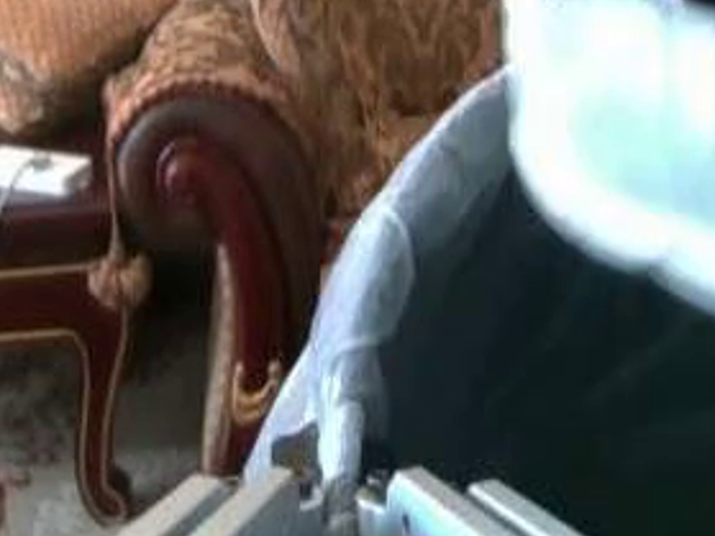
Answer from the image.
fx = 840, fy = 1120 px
(1) Is pixel (298,296) in excess of 2.5 meters from the lens? (Y/N)
Solution: N
(2) How far is pixel (331,219) from me, looking through this camera, in meters?
Solution: About 1.42 meters
(3) Determine whether pixel (460,247) is positioned farther from the camera than pixel (11,406). (Y/N)
Solution: N
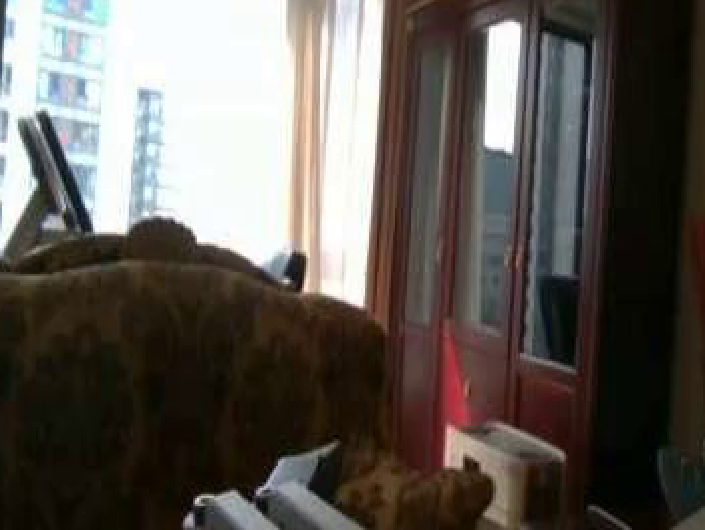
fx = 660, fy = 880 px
(4) Is pixel (397,162) in excess of 2 meters from the lens? (Y/N)
Solution: Y
(5) How far is pixel (379,65) from me, looking through this camera, in meters?
Solution: About 3.59 meters
(6) Determine whether pixel (43,337) is positioned farther from the camera than pixel (180,226). (Y/N)
Solution: N
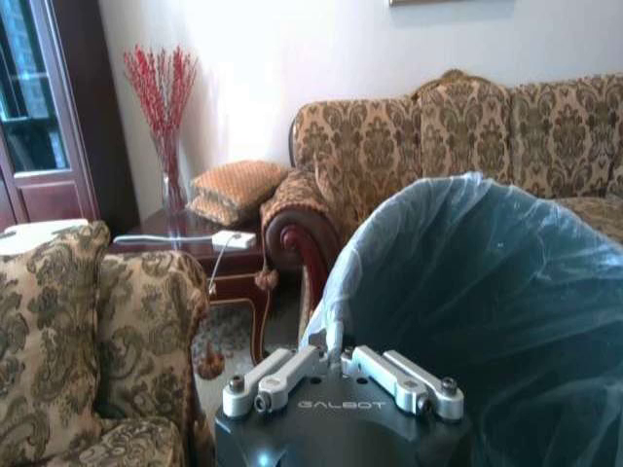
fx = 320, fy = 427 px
(7) Is pixel (117,186) in excess of 4.4 meters from the lens? (Y/N)
Solution: N
(8) How far is pixel (49,419) from me, looking through this camera, in meters?
Solution: About 0.68 meters
(9) Determine whether pixel (253,274) is positioned farther from the camera than pixel (422,30). (Y/N)
Solution: N
